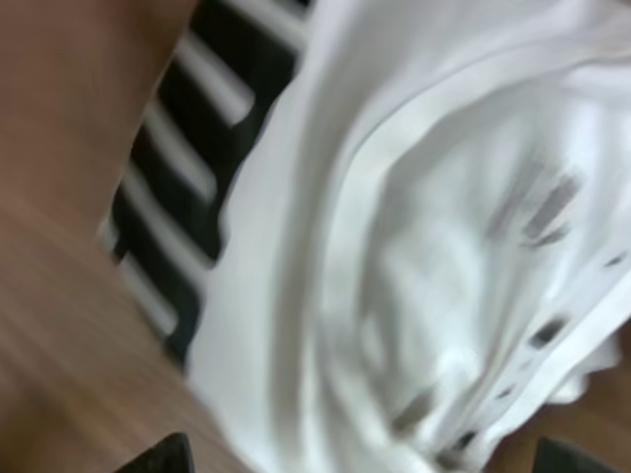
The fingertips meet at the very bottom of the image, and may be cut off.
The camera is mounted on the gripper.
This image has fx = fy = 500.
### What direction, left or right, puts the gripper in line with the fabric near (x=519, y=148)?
right

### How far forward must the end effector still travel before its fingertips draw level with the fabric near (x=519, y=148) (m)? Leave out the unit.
0.106

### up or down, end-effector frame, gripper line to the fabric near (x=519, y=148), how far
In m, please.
up: 0.039

